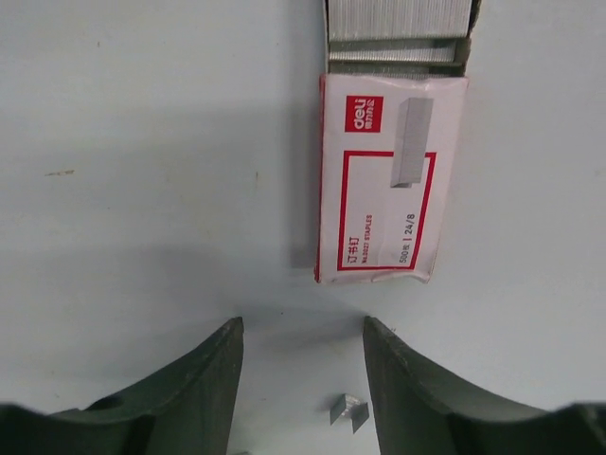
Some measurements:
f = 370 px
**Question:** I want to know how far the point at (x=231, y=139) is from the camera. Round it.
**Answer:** 4 inches or so.

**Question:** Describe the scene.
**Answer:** A red and white deli staple box sits open on a plain pale grey surface, with rows of silvery staples showing at its far end. Two dark gripper fingers reach in from the bottom of the view, and a small shiny grey piece lies between them.

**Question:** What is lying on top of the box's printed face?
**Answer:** A small grey strip

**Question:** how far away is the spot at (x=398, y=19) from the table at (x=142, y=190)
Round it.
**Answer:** Approximately 3 inches.

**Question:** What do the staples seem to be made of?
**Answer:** Metal

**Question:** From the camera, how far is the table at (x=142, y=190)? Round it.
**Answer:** Estimated at 4 inches.

